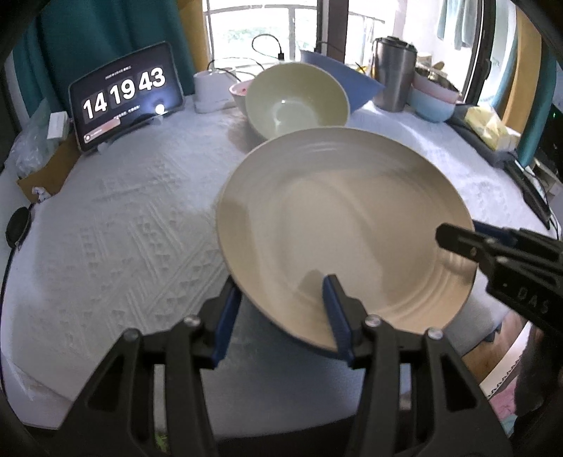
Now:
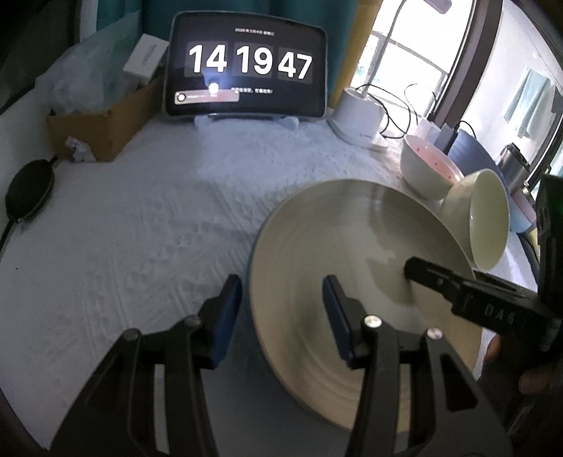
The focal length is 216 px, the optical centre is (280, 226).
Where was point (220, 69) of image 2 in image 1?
[104, 109]
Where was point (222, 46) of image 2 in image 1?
[101, 94]
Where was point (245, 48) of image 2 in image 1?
[115, 87]
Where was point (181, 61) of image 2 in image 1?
[81, 115]
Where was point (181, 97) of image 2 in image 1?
[87, 137]
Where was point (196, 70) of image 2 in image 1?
[90, 117]
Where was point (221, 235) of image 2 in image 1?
[99, 202]
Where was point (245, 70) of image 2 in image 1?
[118, 102]
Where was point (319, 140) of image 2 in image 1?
[178, 122]
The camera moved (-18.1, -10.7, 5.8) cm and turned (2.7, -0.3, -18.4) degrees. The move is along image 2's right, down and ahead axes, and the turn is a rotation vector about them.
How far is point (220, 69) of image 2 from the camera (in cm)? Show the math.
Same point in image 1: (104, 109)
Lens distortion: too large to triangulate
Depth ≈ 23.3 cm
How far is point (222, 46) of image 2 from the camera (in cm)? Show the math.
Same point in image 1: (101, 94)
Lens distortion: too large to triangulate
Depth ≈ 21.7 cm
